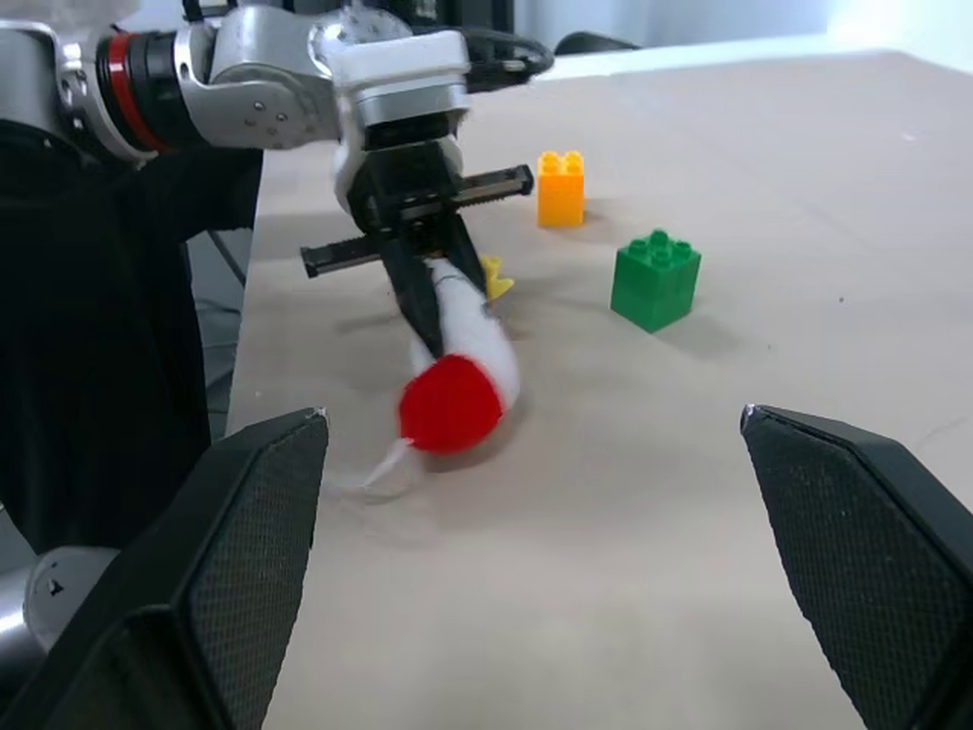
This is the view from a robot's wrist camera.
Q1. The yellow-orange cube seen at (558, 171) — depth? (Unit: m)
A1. 0.387 metres

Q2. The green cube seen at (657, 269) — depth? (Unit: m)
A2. 0.289 metres

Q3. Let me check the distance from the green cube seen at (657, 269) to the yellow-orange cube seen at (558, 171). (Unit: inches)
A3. 5.1 inches

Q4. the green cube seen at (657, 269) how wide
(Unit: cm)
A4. 4.1 centimetres

